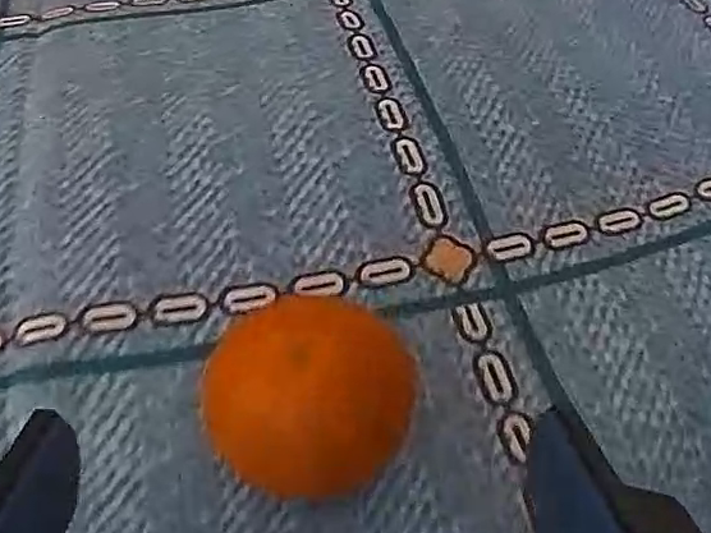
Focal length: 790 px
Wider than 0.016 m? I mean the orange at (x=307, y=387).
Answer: Yes.
